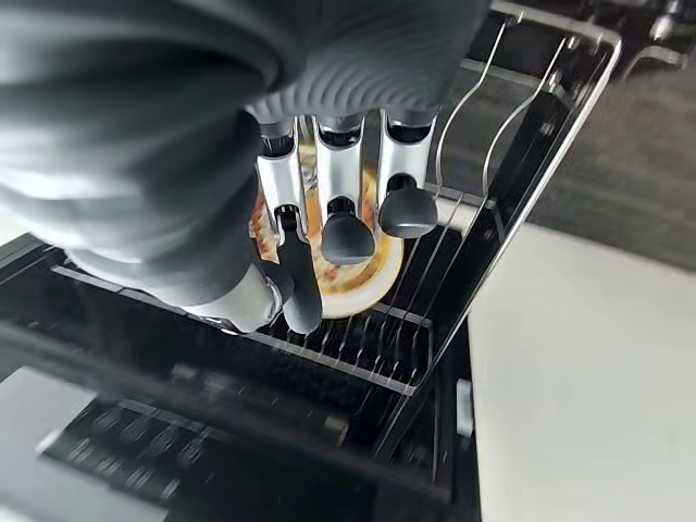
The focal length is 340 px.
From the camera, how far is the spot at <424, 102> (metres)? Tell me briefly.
Relative to the camera, the spot at <424, 102> sits at a depth of 0.088 m.
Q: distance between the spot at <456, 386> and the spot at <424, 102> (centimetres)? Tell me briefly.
The 3D distance between the spot at <456, 386> and the spot at <424, 102> comes to 35.0 cm.
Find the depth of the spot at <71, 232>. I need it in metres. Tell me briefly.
The z-distance from the camera to the spot at <71, 232> is 0.051 m.
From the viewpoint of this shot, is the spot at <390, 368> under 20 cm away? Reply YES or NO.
NO
